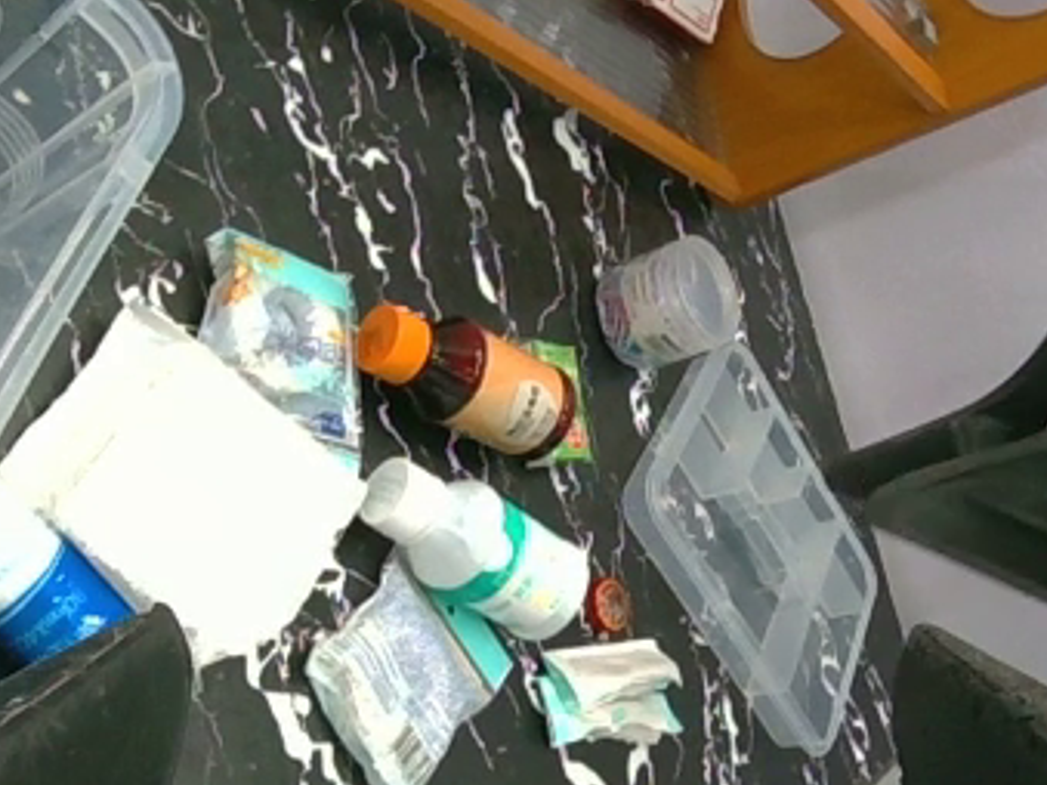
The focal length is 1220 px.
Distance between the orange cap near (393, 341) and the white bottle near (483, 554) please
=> Approx. 0.090 metres
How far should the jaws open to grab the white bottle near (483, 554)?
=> Approx. 0.045 metres
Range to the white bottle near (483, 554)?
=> Approx. 0.473 metres
